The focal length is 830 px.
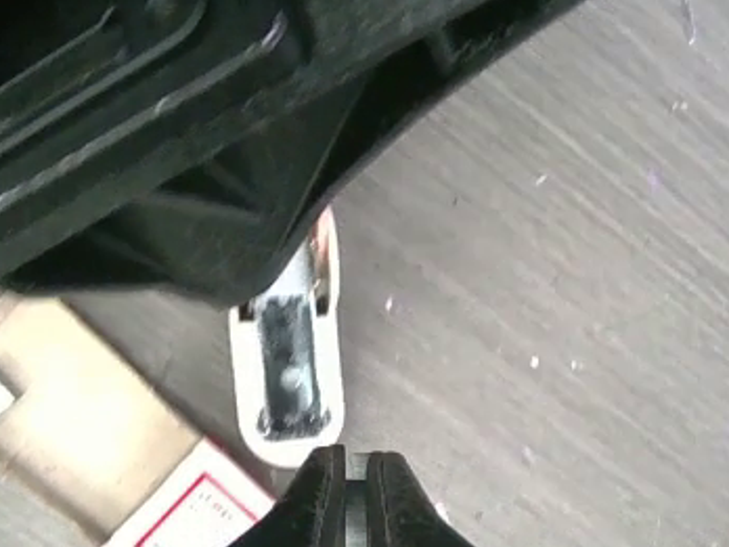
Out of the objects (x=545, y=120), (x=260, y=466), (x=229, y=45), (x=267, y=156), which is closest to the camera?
(x=229, y=45)

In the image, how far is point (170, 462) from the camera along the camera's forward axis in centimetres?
21.0

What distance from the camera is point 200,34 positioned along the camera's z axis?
87 millimetres

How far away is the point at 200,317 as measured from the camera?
0.218 metres

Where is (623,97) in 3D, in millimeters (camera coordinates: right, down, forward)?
(74, -50, 242)

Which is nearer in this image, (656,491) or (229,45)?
(229,45)

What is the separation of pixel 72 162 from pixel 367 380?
0.475 feet

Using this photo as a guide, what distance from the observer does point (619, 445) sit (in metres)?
0.234

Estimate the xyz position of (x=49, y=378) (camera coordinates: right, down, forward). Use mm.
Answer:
(-80, 27, 208)

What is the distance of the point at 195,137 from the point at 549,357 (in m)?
0.163

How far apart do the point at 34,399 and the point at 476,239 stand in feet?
0.409

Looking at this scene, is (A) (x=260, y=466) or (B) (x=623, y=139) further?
(B) (x=623, y=139)

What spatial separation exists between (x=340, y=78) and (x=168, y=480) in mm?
140

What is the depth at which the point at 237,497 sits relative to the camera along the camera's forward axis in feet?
0.672

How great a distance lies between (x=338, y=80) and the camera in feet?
0.298

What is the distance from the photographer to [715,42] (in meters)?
0.248

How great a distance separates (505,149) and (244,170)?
0.123 metres

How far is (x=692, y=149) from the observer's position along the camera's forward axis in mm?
244

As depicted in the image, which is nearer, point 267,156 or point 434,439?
point 267,156

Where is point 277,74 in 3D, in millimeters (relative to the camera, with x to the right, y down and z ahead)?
(-9, -20, 87)

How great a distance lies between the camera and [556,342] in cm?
23.3

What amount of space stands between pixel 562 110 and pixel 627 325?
64mm

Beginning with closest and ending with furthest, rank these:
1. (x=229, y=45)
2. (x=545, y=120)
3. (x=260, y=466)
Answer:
(x=229, y=45), (x=260, y=466), (x=545, y=120)
